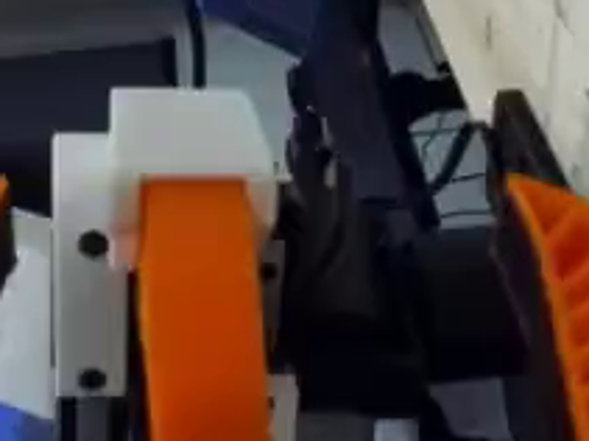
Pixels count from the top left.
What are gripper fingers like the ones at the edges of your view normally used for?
Grasping and holding objects
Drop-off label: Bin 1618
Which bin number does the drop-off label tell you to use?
The label says to use bin 1618.
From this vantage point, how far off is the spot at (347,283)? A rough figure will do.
About 353 millimeters.
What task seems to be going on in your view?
It isn't clear what the task is, as no object is plainly being held or moved.
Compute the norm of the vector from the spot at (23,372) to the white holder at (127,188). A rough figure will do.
That's roughly 112 millimeters.
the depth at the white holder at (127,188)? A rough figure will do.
Maybe 218 millimeters.
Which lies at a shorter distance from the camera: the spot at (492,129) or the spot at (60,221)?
The spot at (60,221) is closest.
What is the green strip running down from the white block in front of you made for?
The strip is orange, not green.
